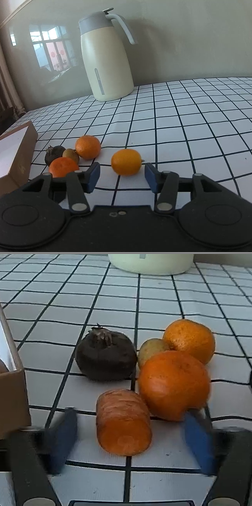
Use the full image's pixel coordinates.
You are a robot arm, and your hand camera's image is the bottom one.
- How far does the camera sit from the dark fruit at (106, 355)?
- Looks like 0.205 m.
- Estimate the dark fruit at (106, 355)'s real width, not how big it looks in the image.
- It measures about 0.043 m.
